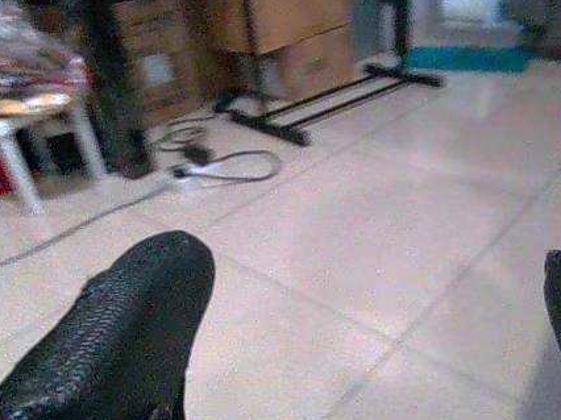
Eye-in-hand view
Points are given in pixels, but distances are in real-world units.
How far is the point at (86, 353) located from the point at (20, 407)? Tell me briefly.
roughly 0.8 cm
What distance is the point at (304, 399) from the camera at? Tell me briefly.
I'd estimate 79.4 cm.
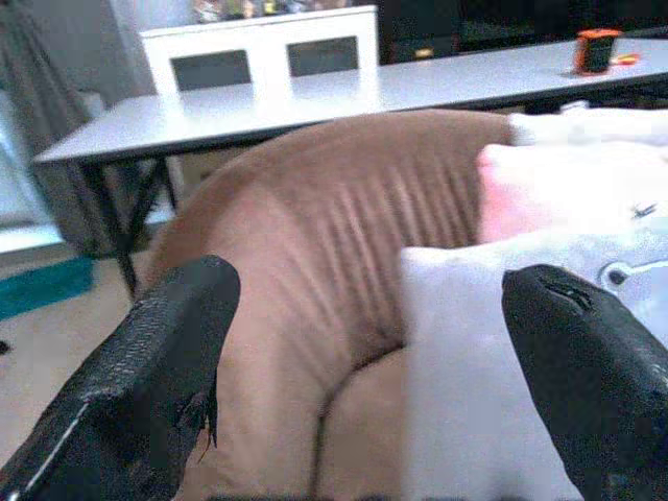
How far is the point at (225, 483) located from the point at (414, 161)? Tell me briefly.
roughly 52.2 cm
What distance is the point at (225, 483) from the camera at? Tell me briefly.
I'd estimate 40.7 cm.
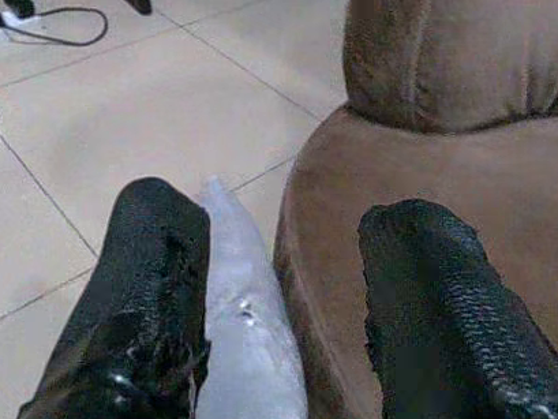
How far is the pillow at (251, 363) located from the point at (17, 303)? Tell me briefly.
roughly 56.7 cm
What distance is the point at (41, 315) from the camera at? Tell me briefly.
I'd estimate 80.0 cm.
